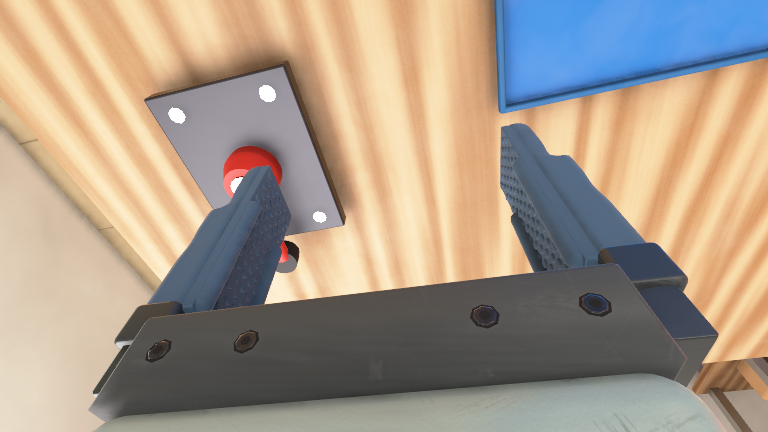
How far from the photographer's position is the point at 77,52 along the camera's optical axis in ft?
0.846

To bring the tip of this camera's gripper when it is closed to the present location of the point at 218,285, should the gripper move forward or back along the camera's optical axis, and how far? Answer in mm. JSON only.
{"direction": "back", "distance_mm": 55}

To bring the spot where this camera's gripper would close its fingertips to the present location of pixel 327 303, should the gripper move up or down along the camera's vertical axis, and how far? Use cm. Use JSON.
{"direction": "down", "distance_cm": 3.5}

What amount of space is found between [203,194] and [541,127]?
28.9 cm

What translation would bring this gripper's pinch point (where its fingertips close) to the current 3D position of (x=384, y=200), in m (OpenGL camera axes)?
(-0.001, -0.003, -0.180)

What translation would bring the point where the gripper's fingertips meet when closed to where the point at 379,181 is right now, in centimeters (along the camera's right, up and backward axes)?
(-0.5, 1.4, -16.8)

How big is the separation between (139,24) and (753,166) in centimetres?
50.3

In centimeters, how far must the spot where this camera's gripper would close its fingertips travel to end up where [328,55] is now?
15.0

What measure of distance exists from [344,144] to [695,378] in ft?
5.976

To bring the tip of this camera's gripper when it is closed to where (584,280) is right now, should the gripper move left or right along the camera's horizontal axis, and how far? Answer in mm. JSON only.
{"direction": "right", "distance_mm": 34}

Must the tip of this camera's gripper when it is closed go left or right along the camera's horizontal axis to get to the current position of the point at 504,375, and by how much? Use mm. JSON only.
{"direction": "right", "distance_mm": 16}

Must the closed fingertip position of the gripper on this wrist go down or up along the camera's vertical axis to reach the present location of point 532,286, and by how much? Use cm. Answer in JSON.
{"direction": "down", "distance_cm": 3.0}

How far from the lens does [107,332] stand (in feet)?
4.295

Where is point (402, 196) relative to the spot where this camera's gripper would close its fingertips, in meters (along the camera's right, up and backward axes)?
(0.016, 0.001, -0.177)

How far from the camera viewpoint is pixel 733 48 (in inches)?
9.63

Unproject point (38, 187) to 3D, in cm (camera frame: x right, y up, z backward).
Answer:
(-113.7, 9.4, -116.6)

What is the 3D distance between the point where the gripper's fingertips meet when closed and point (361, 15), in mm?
150

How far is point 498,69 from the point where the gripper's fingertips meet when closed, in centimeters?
15.1

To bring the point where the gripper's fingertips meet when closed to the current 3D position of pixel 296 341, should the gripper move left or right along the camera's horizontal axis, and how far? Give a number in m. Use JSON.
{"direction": "left", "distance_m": 0.017}

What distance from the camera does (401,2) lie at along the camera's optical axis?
0.237m
